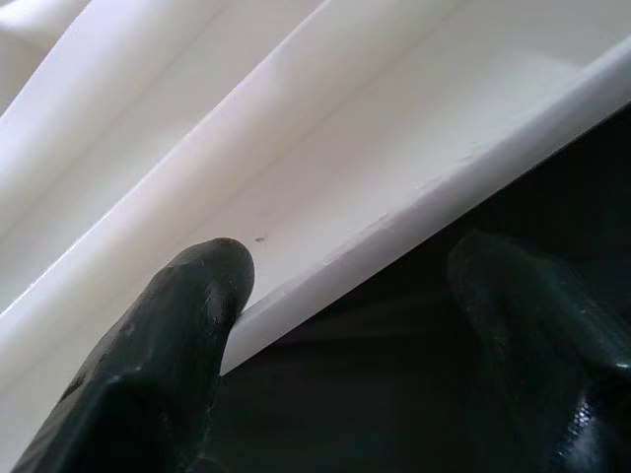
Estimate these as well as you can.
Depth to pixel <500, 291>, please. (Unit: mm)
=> Approx. 76 mm.
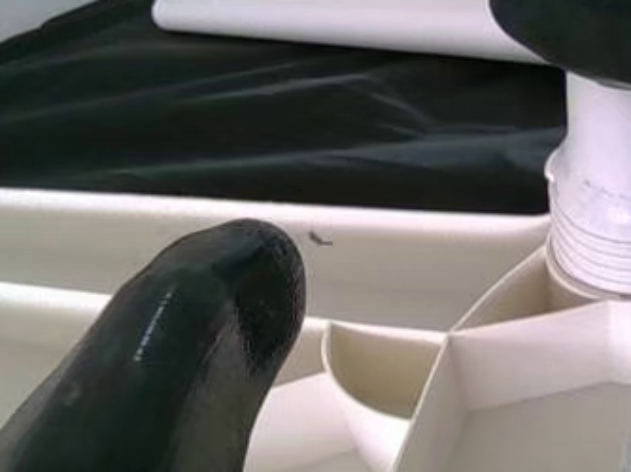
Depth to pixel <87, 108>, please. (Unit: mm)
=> Approx. 543 mm.
